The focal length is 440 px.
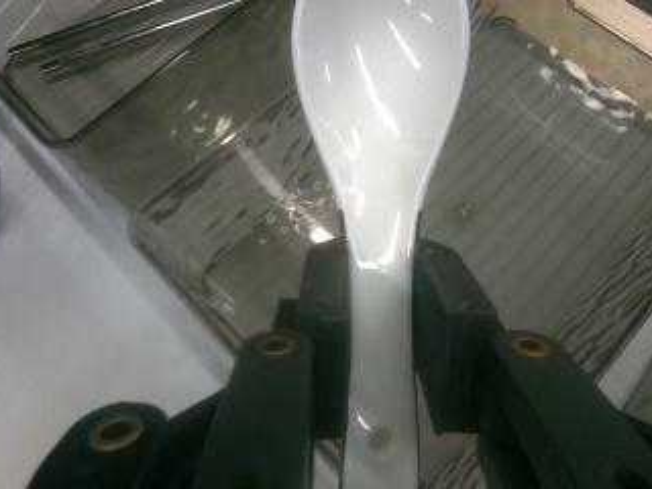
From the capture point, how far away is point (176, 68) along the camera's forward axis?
189 mm

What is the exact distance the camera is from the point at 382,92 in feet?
0.288

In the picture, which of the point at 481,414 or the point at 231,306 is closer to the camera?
the point at 481,414

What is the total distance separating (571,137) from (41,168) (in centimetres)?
30.9

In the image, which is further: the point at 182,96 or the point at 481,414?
the point at 182,96

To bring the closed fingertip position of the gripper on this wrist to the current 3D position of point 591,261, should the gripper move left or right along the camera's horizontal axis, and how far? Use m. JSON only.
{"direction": "right", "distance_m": 0.128}

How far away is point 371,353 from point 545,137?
219mm

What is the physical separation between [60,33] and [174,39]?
7.3 cm

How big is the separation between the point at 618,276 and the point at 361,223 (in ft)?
0.573

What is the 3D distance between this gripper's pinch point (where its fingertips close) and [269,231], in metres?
0.136

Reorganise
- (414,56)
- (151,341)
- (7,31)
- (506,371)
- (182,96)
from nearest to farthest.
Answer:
(506,371) < (414,56) < (182,96) < (151,341) < (7,31)

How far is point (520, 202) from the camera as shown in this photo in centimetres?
24.1

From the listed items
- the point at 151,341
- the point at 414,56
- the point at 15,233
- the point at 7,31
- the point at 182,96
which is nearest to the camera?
the point at 414,56

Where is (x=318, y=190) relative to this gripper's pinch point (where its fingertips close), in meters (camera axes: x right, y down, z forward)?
(-0.016, -0.037, 0.136)

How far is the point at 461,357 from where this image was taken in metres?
0.071

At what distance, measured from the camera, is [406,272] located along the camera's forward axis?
91 millimetres

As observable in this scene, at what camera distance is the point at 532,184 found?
0.800 feet

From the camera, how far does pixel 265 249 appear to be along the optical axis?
0.238 metres

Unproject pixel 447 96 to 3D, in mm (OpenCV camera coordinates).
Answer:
(24, -29, 87)

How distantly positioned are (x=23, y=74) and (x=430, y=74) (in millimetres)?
295

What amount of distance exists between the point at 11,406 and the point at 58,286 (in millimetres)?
60

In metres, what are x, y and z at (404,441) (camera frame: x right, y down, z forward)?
(0.016, 0.040, 0.090)

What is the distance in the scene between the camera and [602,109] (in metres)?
0.260

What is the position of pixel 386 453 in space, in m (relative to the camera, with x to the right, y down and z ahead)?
(0.012, 0.043, 0.090)

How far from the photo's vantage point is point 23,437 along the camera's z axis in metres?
0.211

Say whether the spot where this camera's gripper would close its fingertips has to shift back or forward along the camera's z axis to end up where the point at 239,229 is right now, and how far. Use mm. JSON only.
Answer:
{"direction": "forward", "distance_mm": 124}

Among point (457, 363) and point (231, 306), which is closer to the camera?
point (457, 363)
